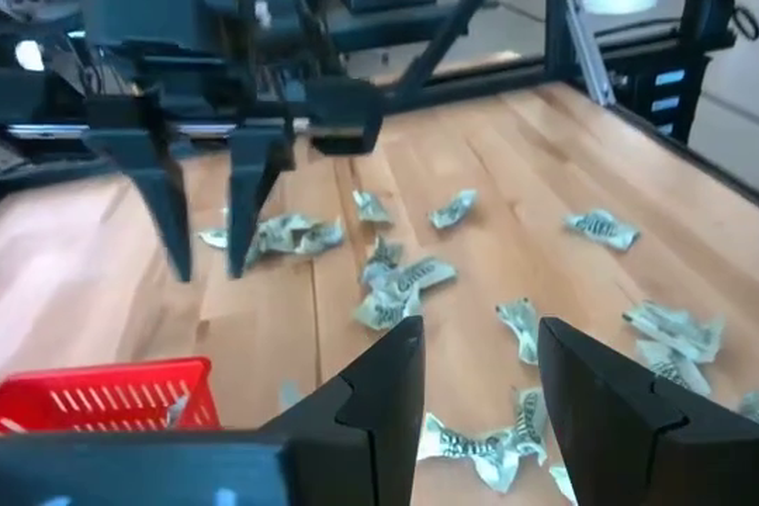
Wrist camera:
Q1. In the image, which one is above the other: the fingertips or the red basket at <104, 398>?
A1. The fingertips

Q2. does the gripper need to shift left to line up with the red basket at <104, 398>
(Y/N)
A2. Y

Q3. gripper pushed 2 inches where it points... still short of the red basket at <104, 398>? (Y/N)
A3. Y

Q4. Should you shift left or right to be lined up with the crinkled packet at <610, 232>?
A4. Right

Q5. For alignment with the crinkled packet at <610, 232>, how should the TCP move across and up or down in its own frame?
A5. Right by 5 inches; down by 2 inches

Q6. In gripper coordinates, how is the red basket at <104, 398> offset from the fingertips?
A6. Left by 7 inches; down by 4 inches; forward by 4 inches

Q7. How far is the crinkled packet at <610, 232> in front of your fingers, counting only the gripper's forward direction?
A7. About 10 inches

